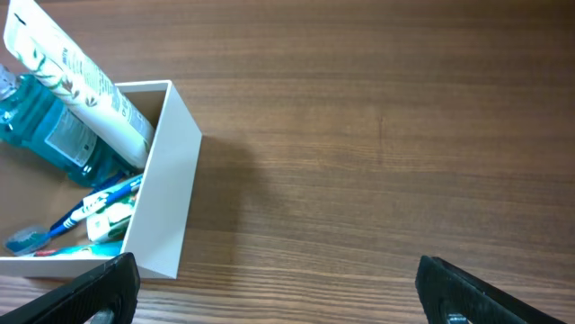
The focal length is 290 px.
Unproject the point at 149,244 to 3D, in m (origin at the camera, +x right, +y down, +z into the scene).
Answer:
(-0.119, 0.073, 0.254)

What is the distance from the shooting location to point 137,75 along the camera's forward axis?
18.47 inches

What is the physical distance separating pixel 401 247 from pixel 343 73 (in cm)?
25.6

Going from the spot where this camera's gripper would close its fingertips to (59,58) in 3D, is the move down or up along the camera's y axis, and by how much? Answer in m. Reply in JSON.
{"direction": "up", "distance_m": 0.113}

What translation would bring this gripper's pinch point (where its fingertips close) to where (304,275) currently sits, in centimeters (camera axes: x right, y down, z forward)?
(2.0, 8.2, 20.1)

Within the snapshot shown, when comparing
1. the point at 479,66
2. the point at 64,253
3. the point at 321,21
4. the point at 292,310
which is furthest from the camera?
the point at 321,21

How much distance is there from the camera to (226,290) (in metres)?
0.296

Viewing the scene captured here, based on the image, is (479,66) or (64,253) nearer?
(64,253)

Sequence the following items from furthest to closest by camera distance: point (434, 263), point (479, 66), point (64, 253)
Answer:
point (479, 66), point (64, 253), point (434, 263)

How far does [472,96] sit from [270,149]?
0.917 ft

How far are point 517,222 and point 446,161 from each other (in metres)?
0.092

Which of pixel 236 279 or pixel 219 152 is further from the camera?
pixel 219 152

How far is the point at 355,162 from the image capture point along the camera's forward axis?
0.355m

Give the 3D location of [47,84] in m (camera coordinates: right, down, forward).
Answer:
(-0.174, -0.056, 0.212)

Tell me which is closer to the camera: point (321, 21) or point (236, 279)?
point (236, 279)

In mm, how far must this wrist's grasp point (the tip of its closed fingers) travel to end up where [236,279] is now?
229

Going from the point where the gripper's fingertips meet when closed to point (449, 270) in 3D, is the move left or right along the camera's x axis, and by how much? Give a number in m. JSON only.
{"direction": "right", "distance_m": 0.045}

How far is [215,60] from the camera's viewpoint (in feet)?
1.540

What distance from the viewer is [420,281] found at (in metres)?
0.094

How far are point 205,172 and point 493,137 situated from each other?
1.181 ft

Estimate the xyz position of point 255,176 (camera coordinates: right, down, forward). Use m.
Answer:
(-0.036, 0.019, 0.357)

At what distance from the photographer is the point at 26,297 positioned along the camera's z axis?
31.1 centimetres

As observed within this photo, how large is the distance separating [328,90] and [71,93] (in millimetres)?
302

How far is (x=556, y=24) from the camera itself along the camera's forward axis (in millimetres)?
440

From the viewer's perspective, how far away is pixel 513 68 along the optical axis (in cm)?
40.6

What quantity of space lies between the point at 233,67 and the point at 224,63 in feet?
0.059

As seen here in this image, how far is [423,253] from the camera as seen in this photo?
0.296m
